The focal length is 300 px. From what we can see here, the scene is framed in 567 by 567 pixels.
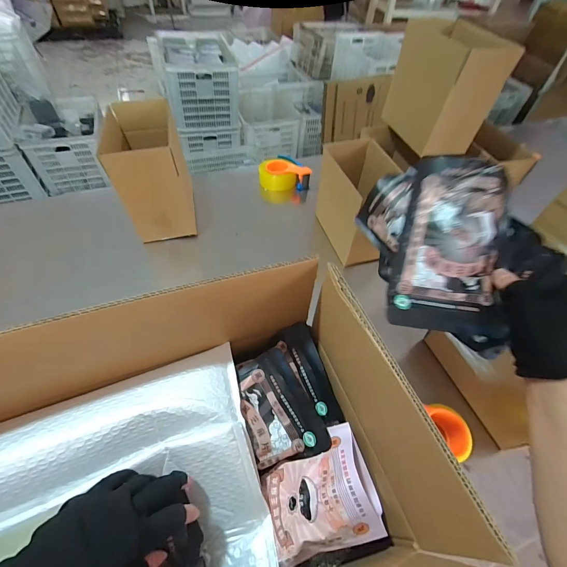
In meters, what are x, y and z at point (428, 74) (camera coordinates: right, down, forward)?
(0.322, -0.464, 0.670)

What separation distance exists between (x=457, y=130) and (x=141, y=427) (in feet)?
2.722

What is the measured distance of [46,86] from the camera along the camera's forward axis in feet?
5.846

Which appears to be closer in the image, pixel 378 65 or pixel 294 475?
pixel 294 475

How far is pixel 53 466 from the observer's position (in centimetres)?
30.6

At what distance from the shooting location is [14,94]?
1687 millimetres

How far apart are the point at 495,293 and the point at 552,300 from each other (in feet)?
0.165

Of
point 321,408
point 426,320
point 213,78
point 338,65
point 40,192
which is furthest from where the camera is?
point 338,65

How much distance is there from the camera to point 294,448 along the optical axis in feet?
1.230

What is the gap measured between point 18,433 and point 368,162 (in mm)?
873

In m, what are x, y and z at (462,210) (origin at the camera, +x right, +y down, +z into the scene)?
(0.190, -0.077, 0.321)

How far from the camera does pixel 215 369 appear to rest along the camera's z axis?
384 millimetres

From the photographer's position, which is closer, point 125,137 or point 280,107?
point 125,137

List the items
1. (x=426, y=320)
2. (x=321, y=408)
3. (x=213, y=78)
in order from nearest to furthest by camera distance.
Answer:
(x=426, y=320)
(x=321, y=408)
(x=213, y=78)

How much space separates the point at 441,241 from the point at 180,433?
1.199 ft

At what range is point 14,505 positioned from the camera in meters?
0.297

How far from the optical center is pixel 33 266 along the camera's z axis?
1.095 m

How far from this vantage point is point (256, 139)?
2.099m

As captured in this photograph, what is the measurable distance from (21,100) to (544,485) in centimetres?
259.0

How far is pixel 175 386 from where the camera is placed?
359 mm

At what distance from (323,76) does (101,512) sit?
104.27 inches

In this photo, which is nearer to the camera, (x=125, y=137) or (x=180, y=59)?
(x=125, y=137)

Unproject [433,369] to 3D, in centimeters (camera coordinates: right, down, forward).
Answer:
(33.0, 19.0, 66.7)
